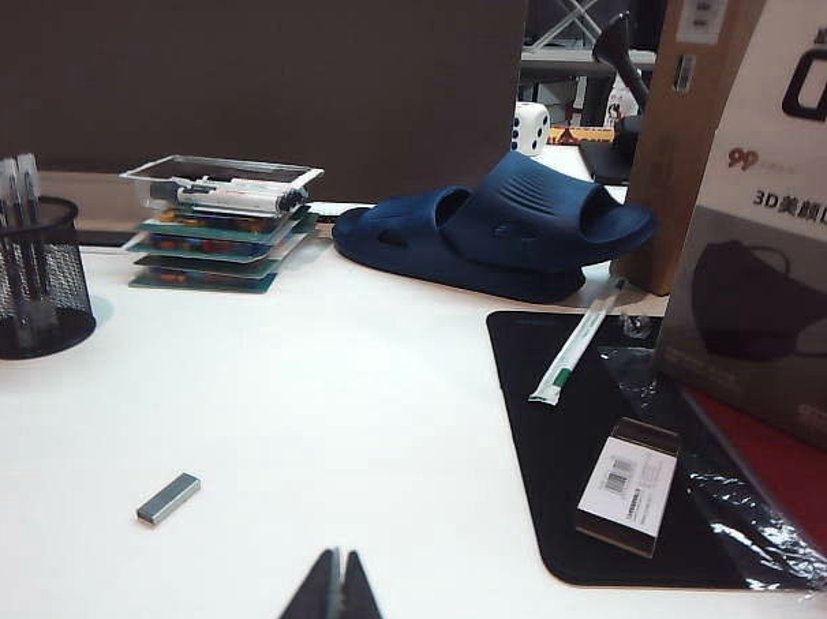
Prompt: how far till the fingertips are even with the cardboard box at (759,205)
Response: approximately 29.1cm

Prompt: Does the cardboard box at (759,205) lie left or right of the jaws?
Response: right

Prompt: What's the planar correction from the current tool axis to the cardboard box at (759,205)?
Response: right 21.5cm; down 4.9cm

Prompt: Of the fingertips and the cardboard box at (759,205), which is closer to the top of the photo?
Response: the cardboard box at (759,205)

